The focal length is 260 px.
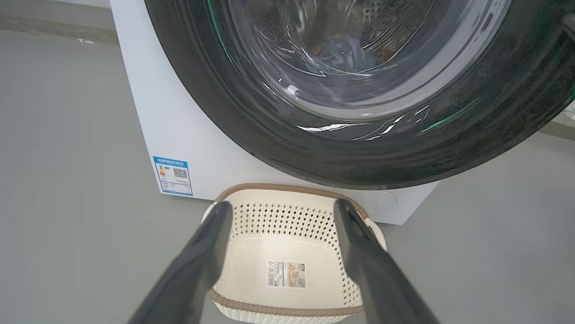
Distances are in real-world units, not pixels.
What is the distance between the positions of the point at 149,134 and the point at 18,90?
2.173ft

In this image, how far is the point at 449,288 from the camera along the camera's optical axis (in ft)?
1.69

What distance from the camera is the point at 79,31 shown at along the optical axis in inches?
36.90

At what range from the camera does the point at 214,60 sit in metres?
0.31

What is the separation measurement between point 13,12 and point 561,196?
83.67 inches

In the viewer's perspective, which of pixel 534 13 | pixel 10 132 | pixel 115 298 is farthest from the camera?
pixel 10 132

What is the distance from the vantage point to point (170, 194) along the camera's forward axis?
554mm

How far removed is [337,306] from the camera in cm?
45.2

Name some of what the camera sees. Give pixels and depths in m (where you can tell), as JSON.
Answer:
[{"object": "blue label", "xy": [173, 175], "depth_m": 0.503}, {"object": "basket", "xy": [280, 310], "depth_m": 0.316}, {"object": "door glass", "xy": [353, 75]}]

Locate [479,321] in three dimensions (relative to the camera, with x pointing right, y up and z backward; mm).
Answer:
(376, -312, -476)

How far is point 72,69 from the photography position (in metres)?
0.84

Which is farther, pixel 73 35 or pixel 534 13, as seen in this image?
pixel 73 35

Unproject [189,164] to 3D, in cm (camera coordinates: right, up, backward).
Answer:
(-18.4, -0.5, -47.7)

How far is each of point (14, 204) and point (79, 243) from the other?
0.594 feet

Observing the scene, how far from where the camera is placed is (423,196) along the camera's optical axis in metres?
0.52

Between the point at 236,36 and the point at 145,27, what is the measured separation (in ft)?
0.37

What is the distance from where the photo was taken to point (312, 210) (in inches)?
19.74

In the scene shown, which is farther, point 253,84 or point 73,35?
point 73,35
